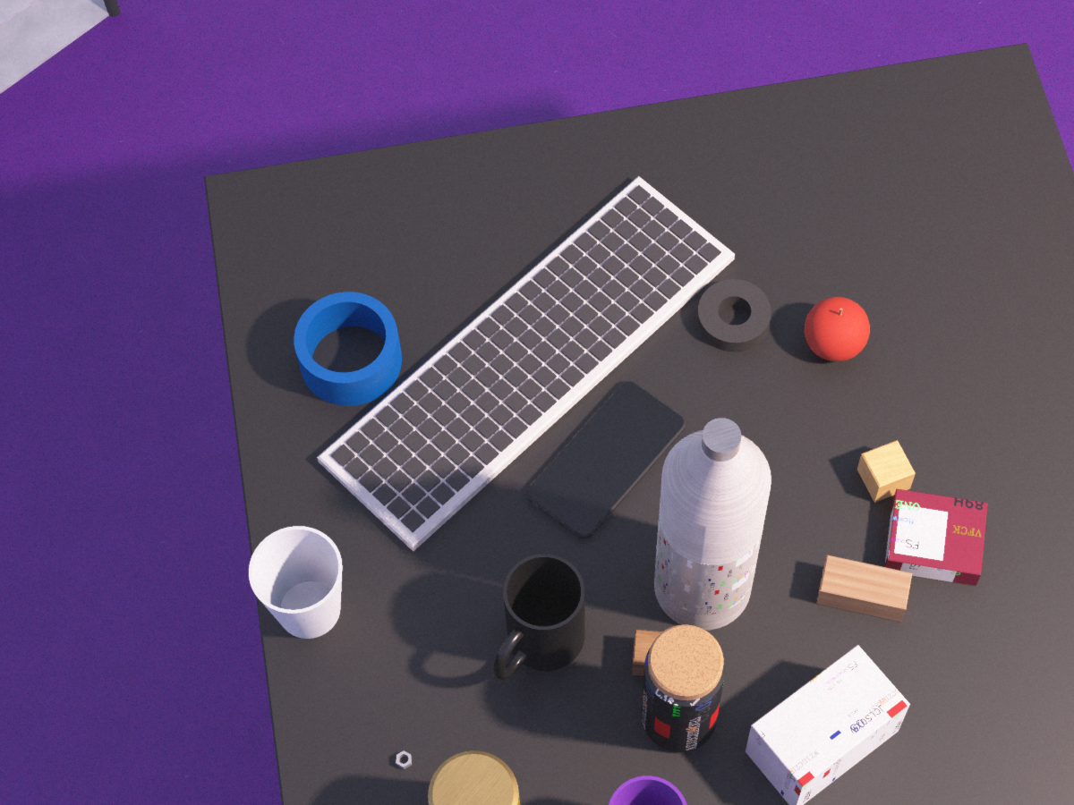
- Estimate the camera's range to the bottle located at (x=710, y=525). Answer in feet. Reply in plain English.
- The depth at the bottle located at (x=710, y=525) is 5.3 feet.
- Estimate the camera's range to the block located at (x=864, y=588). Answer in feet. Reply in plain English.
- The depth at the block located at (x=864, y=588) is 5.9 feet.
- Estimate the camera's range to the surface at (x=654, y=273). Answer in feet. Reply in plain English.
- The depth at the surface at (x=654, y=273) is 6.5 feet.
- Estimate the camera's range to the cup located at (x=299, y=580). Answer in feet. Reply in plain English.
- The depth at the cup located at (x=299, y=580) is 6.1 feet.
